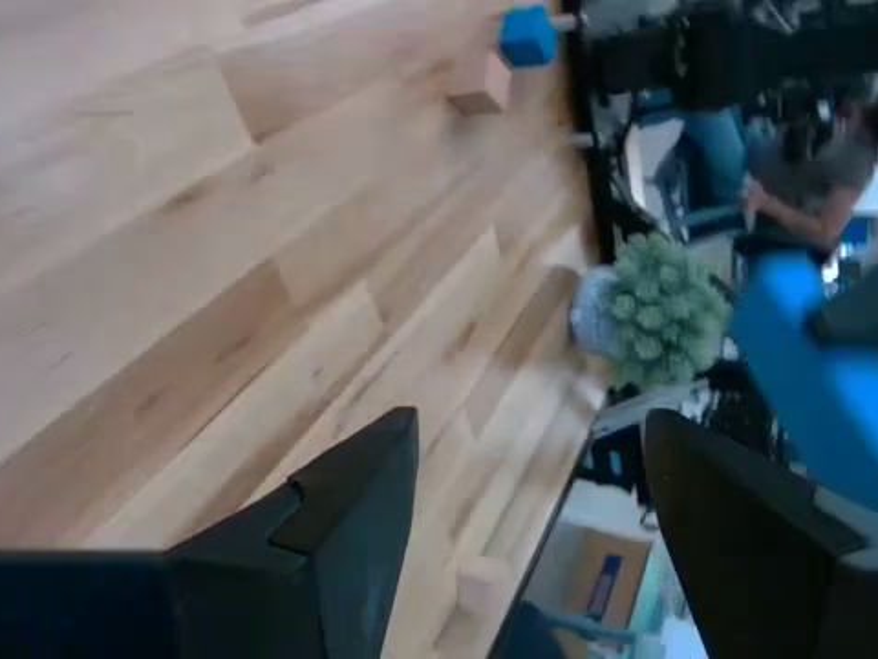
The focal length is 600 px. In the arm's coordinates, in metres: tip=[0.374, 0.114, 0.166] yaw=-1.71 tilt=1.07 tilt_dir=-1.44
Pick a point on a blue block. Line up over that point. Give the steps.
Blue block: pixel (527, 28)
Spot straight below the gripper: (58, 365)
Offset right in the picture ≈ 0.301 m
Offset up in the picture ≈ 0.203 m
Picture right, in the arm's axes = (cos(yaw), sin(yaw)) = (cos(-1.71), sin(-1.71)) = (-0.139, -0.990)
Picture up, in the arm's axes = (-sin(yaw), cos(yaw)) = (0.990, -0.139)
Move = offset right * picture right + offset up * picture up = 0.301 * (-0.139, -0.990) + 0.203 * (0.990, -0.139) = (0.159, -0.326) m
Target = tip + move = (0.374, 0.114) + (0.159, -0.326) = (0.533, -0.212) m
Distance to move = sqrt(0.159^2 + (-0.326)^2) = 0.363 m
Lined up before moving (within 0.02 m)? 0.363 >= 0.02, so no
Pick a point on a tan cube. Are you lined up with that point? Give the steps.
Tan cube: pixel (474, 85)
Spot straight below the gripper: (58, 365)
Offset right in the picture ≈ 0.235 m
Offset up in the picture ≈ 0.147 m
Picture right, in the arm's axes = (cos(yaw), sin(yaw)) = (cos(-1.71), sin(-1.71)) = (-0.139, -0.990)
Picture up, in the arm's axes = (-sin(yaw), cos(yaw)) = (0.990, -0.139)
Move = offset right * picture right + offset up * picture up = 0.235 * (-0.139, -0.990) + 0.147 * (0.990, -0.139) = (0.113, -0.253) m
Target = tip + move = (0.374, 0.114) + (0.113, -0.253) = (0.487, -0.139) m
Distance to move = sqrt(0.113^2 + (-0.253)^2) = 0.277 m
Lined up (within 0.02 m)? 0.277 >= 0.02, so no
